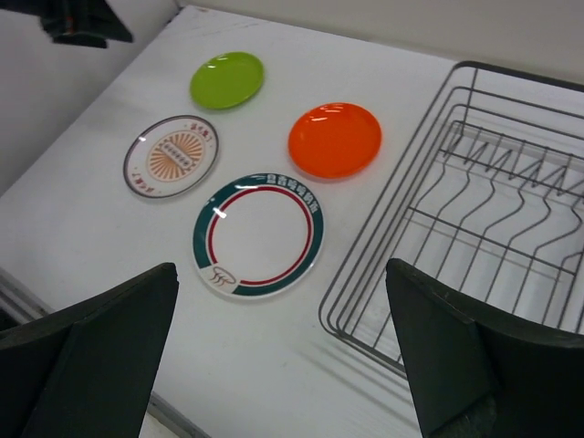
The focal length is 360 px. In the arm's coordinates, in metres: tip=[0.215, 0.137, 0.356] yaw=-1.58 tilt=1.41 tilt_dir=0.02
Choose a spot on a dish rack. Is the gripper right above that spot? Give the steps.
Dish rack: at (479, 205)
Going straight down, the gripper lands at: (340, 377)
Offset right in the picture ≈ 0.207 m
Offset up in the picture ≈ 0.208 m
Picture right, in the arm's axes = (cos(yaw), sin(yaw)) = (cos(-1.58), sin(-1.58)) = (-0.009, -1.000)
Picture up, in the arm's axes = (-sin(yaw), cos(yaw)) = (1.000, -0.009)
Move = offset right × picture right + offset up × picture up = 0.207 × (-0.009, -1.000) + 0.208 × (1.000, -0.009) = (0.206, -0.209) m
Goal = tip + move = (0.215, 0.137) + (0.206, -0.209) = (0.421, -0.072) m
Distance to move = √(0.206² + (-0.209)²) = 0.293 m
Lined up (within 0.02 m)? 0.293 ≥ 0.02, so no
